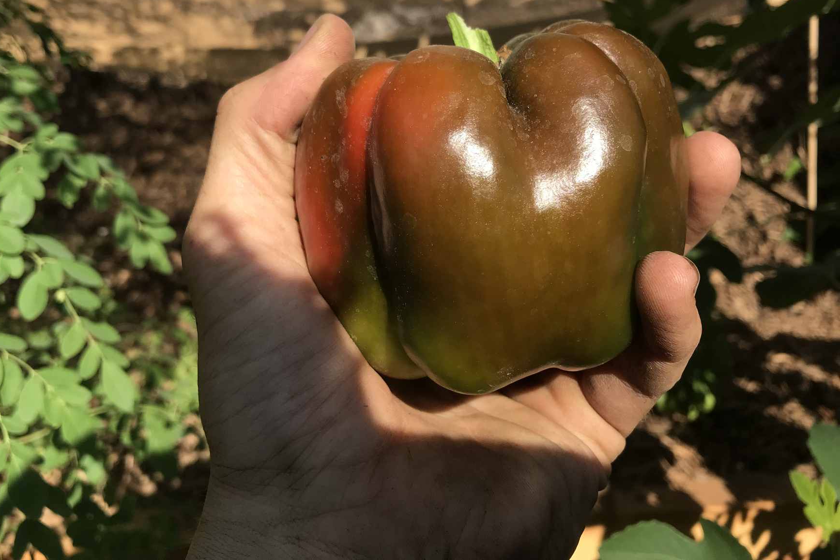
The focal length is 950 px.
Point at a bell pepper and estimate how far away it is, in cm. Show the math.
Position in the image: (490, 202)
Endpoints: (313, 280), (676, 114)
Span in pixels = sqrt((676 - 313)**2 + (280 - 114)**2) = 399 px
Actual span ~ 9.5 cm
Depth = focal length * actual span / span in pixels = 950 * 9.5 / 399 = 22.6 cm
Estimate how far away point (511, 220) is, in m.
0.220
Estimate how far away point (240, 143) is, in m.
0.277
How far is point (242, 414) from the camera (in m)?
0.248
